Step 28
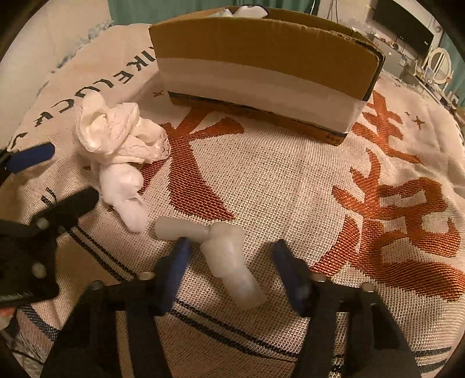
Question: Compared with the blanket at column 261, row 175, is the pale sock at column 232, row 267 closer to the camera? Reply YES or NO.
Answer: YES

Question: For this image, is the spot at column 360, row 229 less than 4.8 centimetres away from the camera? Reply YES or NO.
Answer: NO

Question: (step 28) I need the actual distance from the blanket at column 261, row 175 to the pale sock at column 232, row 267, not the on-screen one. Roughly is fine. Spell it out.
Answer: Eight centimetres

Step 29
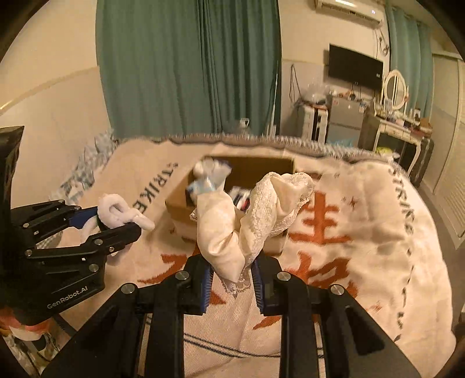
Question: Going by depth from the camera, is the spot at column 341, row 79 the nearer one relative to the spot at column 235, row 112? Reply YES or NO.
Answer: YES

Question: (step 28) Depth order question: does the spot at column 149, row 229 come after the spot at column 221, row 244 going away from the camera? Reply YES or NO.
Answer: YES

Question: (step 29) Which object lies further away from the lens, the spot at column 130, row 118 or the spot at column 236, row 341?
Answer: The spot at column 130, row 118

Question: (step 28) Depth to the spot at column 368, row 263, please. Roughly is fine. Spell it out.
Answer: Ten centimetres

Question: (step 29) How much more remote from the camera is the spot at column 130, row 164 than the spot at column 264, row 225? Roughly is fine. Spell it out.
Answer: Forty-two centimetres

